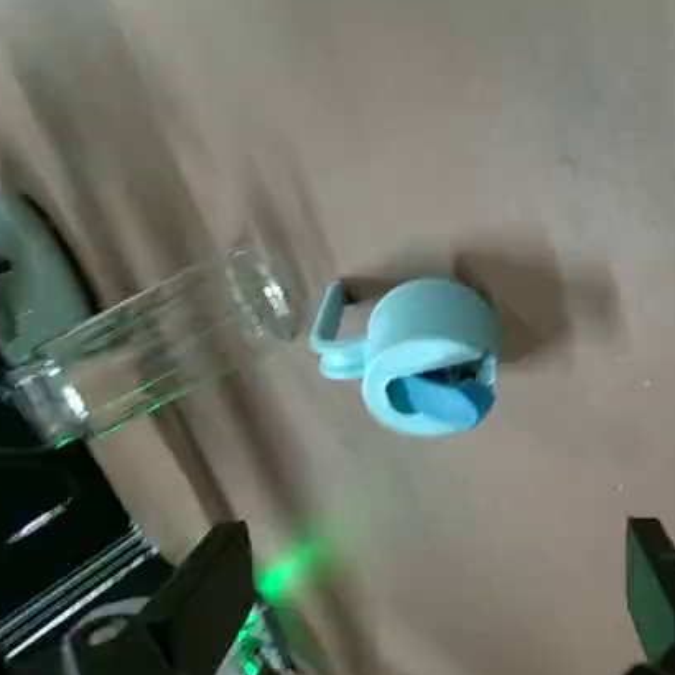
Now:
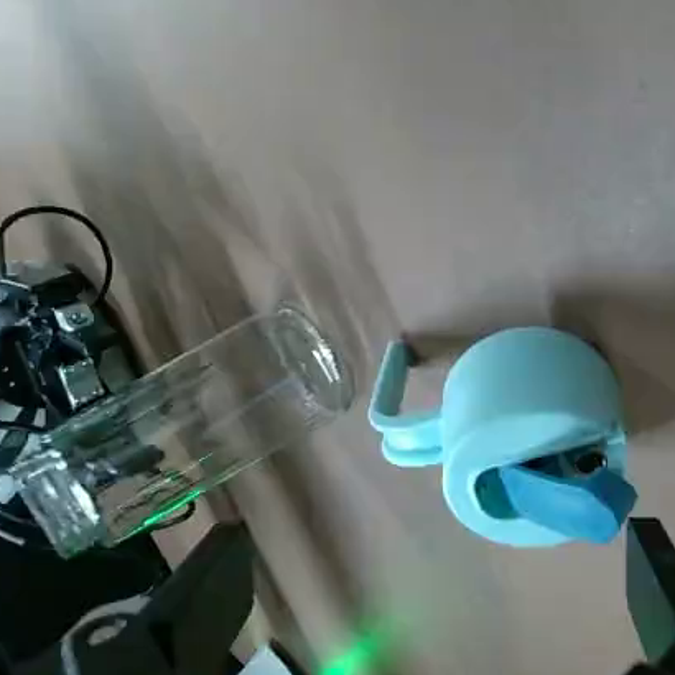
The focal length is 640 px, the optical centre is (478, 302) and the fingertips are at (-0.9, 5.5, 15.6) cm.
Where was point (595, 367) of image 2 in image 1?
[479, 309]
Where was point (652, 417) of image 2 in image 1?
[518, 348]
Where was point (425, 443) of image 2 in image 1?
[352, 361]
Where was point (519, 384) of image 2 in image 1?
[423, 317]
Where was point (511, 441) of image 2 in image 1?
[414, 358]
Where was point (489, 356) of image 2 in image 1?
[404, 297]
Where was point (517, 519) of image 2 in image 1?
[415, 414]
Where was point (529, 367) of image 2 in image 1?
[432, 306]
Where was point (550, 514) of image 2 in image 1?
[437, 411]
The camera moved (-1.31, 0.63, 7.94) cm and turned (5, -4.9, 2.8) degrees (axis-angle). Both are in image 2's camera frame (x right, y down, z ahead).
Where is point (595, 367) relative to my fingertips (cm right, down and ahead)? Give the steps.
Match in image 1: (479, 309)
Lens distortion: small
With the camera's turn undone = (479, 309) rotated by (-5, 4.9, -2.8) degrees = (536, 364)
Shift in x = 536 - 595 = -59 px
Pixels from centre = 536 - 478 = 58 px
Depth = (focal length * move right - pixels from centre * move ahead) / shift = (640 * (-1.31) - 58 * 7.94) / (-59) = (-838.4 - 460.52) / (-59) = -1298.92 / (-59) = 22.0 cm
Right of the camera = (x - centre x) * depth / focal length = (595 - 478) * 22.0 / 640 = 4.0 cm
Down from the camera = (y - centre y) * depth / focal length = (367 - 302) * 22.0 / 640 = 2.2 cm
From the fingertips = (right, down, depth) - fingertips = (4.0, 2.2, 22.0) - (-0.9, 5.5, 15.6) = (4.9, -3.3, 6.4) cm
Between the fingers? no
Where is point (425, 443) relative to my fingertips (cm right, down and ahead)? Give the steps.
Match in image 1: (352, 361)
Lens distortion: small, but the point shifts too little to triangulate reliably
Depth ≈ 24.0 cm
Right of the camera = (x - centre x) * depth / focal length = (425 - 478) * 24.0 / 640 = -2.0 cm
Down from the camera = (y - centre y) * depth / focal length = (443 - 302) * 24.0 / 640 = 5.3 cm
From the fingertips = (right, down, depth) - fingertips = (-2.0, 5.3, 24.0) - (-0.9, 5.5, 15.6) = (-1.1, -0.2, 8.4) cm
Between the fingers? no
